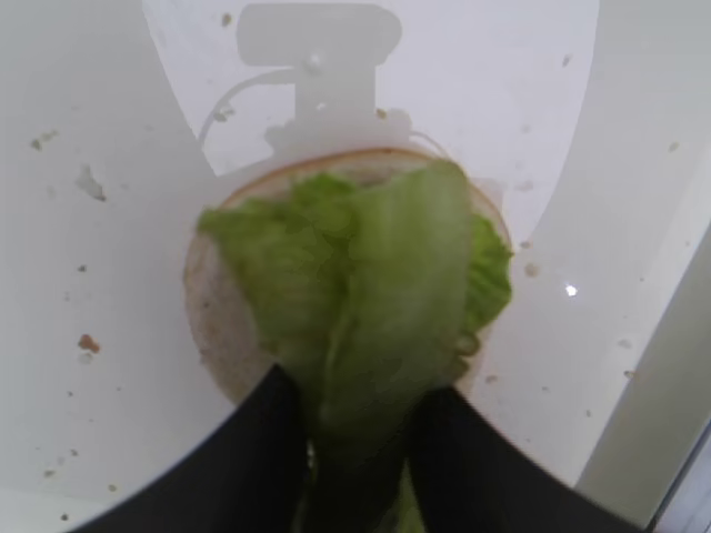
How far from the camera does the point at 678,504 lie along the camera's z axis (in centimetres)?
15.9

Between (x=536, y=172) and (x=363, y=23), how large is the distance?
2.32 inches

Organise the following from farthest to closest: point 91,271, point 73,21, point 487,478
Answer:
point 91,271 → point 73,21 → point 487,478

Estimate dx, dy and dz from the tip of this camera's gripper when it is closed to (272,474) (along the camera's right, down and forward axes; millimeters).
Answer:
(-13, 1, -37)

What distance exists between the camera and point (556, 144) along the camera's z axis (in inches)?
5.62

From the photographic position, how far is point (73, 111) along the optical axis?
134 millimetres

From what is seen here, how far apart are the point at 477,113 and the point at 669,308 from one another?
8.4 centimetres

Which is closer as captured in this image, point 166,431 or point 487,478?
point 487,478

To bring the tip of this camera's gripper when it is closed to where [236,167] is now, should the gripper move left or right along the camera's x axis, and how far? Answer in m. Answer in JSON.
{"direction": "left", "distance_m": 0.032}

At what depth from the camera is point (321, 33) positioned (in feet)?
0.429

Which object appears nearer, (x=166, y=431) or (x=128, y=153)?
(x=128, y=153)

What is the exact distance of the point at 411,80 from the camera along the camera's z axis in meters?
0.135

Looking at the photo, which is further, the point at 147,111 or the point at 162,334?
the point at 162,334

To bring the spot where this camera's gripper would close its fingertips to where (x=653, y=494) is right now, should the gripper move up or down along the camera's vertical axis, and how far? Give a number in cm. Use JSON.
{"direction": "down", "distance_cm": 3.9}

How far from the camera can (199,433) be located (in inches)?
6.69

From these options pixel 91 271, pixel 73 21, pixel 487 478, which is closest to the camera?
pixel 487 478

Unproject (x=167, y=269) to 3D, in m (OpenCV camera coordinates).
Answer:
(-0.053, 0.005, 0.150)

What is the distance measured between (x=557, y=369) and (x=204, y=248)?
111 millimetres

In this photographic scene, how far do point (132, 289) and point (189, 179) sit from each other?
36 millimetres

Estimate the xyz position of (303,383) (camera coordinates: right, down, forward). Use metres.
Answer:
(-0.011, 0.026, 0.106)

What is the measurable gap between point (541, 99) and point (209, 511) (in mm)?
120

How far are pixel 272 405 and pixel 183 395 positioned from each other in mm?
82

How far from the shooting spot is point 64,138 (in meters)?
0.136

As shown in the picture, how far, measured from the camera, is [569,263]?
0.509ft

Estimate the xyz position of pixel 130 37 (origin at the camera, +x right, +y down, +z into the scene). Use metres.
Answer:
(-0.054, -0.050, 0.129)

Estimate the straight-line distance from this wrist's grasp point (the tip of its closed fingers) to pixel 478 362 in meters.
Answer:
0.059

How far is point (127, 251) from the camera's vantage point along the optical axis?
0.147 meters
